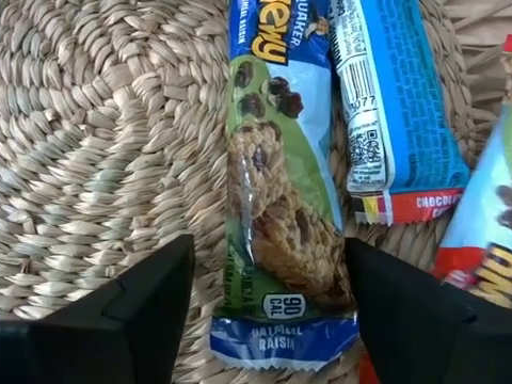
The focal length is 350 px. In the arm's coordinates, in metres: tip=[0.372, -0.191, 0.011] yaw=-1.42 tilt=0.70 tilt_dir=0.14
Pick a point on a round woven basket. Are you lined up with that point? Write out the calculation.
Round woven basket: at (63, 108)
Where the gripper would land, going straight down: (274, 254)
Gap right in the picture ≈ -0.075 m
Gap up in the picture ≈ 0.053 m
Picture right, in the arm's axes = (cos(yaw), sin(yaw)) = (cos(-1.42), sin(-1.42)) = (0.150, -0.989)
Picture up, in the arm's axes = (-sin(yaw), cos(yaw)) = (0.989, 0.150)
Move = gap right × picture right + gap up × picture up = -0.075 × (0.150, -0.989) + 0.053 × (0.989, 0.150) = (0.041, 0.082) m
Target = tip + move = (0.372, -0.191) + (0.041, 0.082) = (0.413, -0.109) m
Length of the move = √(0.041² + 0.082²) = 0.092 m
Lined up (within 0.02 m)? 0.092 ≥ 0.02, so no
